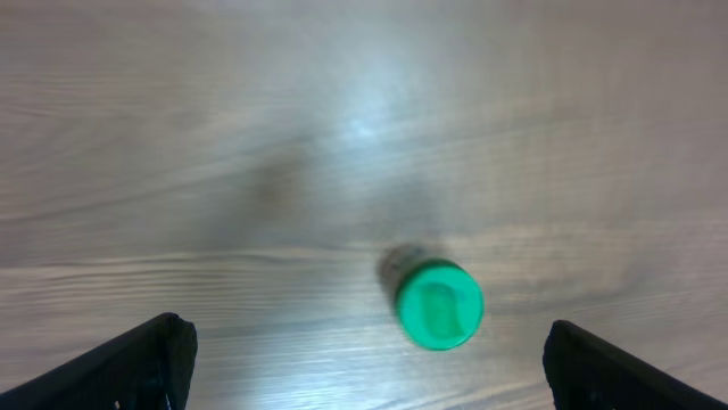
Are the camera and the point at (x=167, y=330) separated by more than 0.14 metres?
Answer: nope
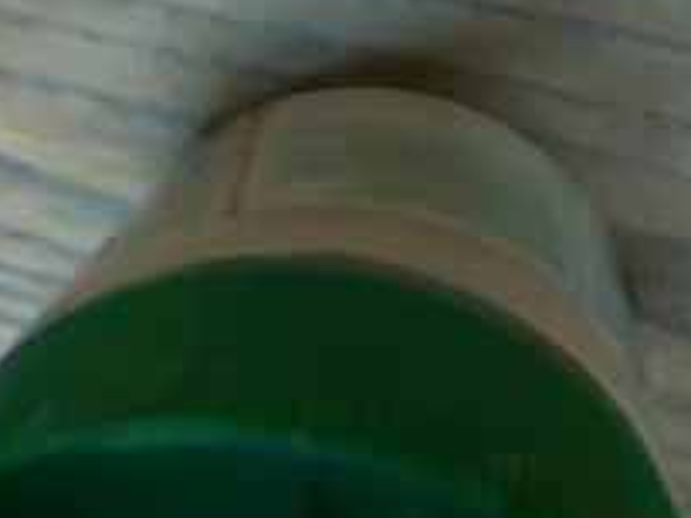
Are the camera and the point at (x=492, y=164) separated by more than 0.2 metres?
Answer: nope
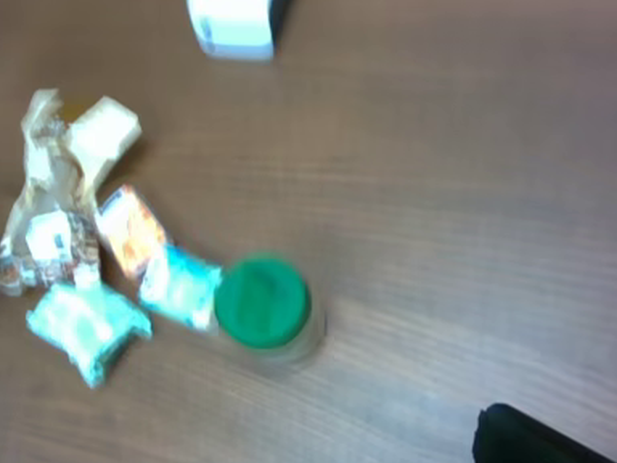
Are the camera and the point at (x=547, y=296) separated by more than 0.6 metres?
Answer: nope
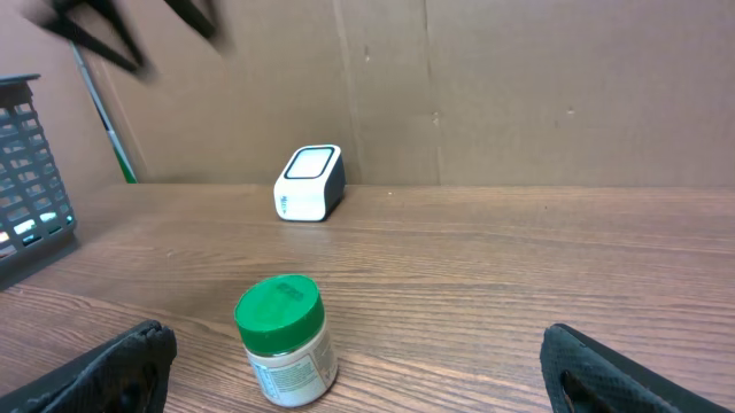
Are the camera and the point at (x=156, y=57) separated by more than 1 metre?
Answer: nope
